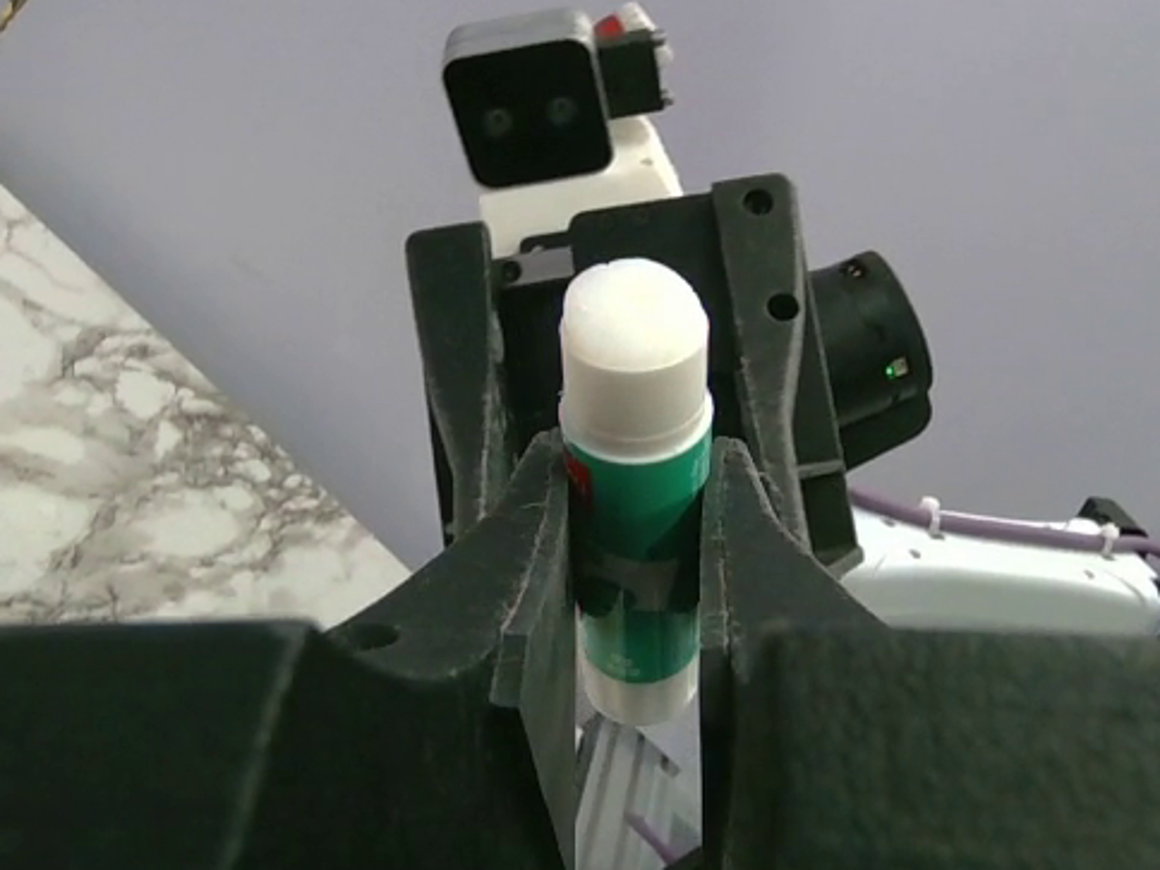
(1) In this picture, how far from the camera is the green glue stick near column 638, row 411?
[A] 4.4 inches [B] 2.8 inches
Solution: [A] 4.4 inches
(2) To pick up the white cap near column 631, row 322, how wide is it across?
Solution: 0.7 inches
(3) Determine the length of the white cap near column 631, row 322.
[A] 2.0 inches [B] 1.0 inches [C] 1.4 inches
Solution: [B] 1.0 inches
